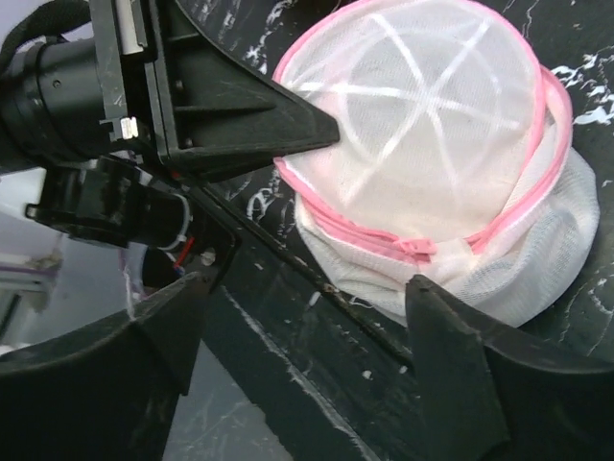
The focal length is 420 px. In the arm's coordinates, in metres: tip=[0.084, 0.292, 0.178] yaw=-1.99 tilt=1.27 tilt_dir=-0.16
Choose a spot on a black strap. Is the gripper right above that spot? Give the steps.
Black strap: pixel (49, 23)
Where the gripper would land: (470, 319)
Offset right in the image ≈ -0.102 m
Offset up in the image ≈ 0.128 m
Image right, in the arm's axes = (cos(yaw), sin(yaw)) = (cos(-1.99), sin(-1.99)) = (-0.407, -0.913)
Image up, in the arm's axes = (-sin(yaw), cos(yaw)) = (0.913, -0.407)
Move = offset right · image right + offset up · image up = -0.102 · (-0.407, -0.913) + 0.128 · (0.913, -0.407) = (0.158, 0.041) m
Goal = tip + move = (0.084, 0.292) + (0.158, 0.041) = (0.242, 0.333) m
Distance to move = √(0.158² + 0.041²) = 0.163 m
Lined up (within 0.02 m)? 0.163 ≥ 0.02, so no
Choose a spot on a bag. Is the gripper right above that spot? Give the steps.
Bag: pixel (448, 196)
Where the gripper would land: (470, 319)
Offset right in the image ≈ 0.029 m (measured parallel to the ground, though from here the point appears left of the landing spot)
Offset up in the image ≈ 0.049 m
Image right, in the arm's axes = (cos(yaw), sin(yaw)) = (cos(-1.99), sin(-1.99)) = (-0.407, -0.913)
Image up, in the arm's axes = (-sin(yaw), cos(yaw)) = (0.913, -0.407)
Move = offset right · image right + offset up · image up = 0.029 · (-0.407, -0.913) + 0.049 · (0.913, -0.407) = (0.033, -0.046) m
Goal = tip + move = (0.084, 0.292) + (0.033, -0.046) = (0.117, 0.246) m
Distance to move = √(0.033² + (-0.046)²) = 0.057 m
Lined up (within 0.02 m)? 0.057 ≥ 0.02, so no
